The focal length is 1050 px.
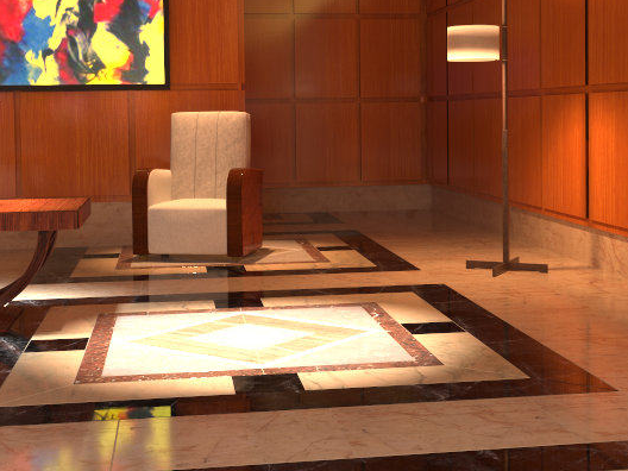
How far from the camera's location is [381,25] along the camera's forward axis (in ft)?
32.7

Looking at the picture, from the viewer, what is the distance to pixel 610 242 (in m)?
6.08

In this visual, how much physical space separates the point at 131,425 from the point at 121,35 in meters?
4.72

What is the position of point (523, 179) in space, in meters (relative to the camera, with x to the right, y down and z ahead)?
(1.48, -0.40, 7.39)

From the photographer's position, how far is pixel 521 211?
25.0 feet

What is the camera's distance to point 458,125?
29.6 ft

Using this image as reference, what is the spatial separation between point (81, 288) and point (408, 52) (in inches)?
202

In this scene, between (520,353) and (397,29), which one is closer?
(520,353)

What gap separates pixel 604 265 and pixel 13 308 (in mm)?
3319

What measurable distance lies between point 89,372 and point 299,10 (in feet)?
21.3

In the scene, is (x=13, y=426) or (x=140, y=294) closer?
(x=13, y=426)

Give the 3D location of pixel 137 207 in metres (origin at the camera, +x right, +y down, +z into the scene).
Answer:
(-1.14, -0.18, 6.83)

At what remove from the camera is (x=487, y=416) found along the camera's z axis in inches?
130

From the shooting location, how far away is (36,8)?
24.2 feet

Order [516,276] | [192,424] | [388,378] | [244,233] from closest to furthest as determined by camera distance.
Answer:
1. [192,424]
2. [388,378]
3. [516,276]
4. [244,233]

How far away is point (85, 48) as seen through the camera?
293 inches

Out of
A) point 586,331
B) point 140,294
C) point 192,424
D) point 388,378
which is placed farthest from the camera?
point 140,294

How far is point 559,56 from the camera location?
21.7 feet

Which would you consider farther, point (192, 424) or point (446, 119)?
point (446, 119)

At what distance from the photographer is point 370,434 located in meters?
3.14

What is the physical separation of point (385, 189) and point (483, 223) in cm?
179

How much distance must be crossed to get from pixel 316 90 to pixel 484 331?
18.8 ft

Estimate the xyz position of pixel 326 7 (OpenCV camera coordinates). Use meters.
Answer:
(0.12, -2.16, 9.87)
